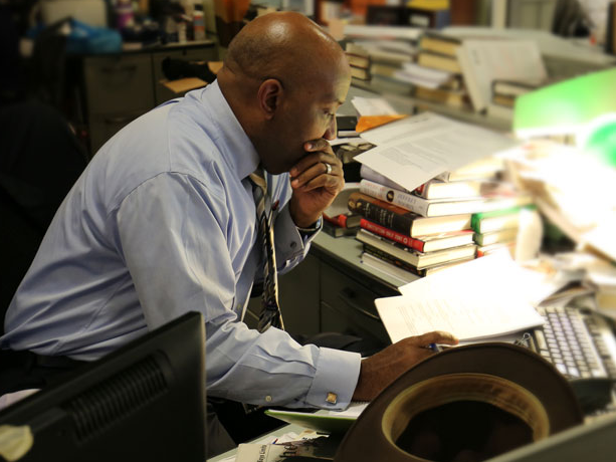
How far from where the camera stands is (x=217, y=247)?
43.1 inches

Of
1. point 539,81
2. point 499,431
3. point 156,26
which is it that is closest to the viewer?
point 499,431

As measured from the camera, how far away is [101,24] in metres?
3.02

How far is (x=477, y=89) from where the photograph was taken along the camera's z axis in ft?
8.54

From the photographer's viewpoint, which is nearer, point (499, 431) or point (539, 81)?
point (499, 431)

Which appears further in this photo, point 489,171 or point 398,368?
point 489,171

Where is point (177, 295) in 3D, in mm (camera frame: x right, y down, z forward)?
(-188, 94, 1055)

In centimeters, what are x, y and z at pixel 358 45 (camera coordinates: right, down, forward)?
(10, -36, 139)

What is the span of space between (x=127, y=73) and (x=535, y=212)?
30.5 inches

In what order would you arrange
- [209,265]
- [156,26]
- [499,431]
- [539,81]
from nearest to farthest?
[499,431] → [209,265] → [156,26] → [539,81]

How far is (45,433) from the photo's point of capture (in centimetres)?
50

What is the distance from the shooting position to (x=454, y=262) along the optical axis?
1353 mm

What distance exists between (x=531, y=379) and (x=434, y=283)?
0.45 m

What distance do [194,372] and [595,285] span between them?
0.68 metres

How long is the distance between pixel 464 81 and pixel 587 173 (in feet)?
4.30

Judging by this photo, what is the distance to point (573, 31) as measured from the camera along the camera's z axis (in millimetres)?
4561

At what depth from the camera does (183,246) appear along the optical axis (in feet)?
3.46

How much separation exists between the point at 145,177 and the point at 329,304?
1.91ft

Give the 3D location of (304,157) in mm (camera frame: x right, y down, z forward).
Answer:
(-5, -122, 1198)

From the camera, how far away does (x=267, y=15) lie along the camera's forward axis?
1106 millimetres

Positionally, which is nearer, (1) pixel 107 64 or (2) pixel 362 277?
(1) pixel 107 64

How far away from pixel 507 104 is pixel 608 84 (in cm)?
67

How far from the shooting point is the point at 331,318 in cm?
150
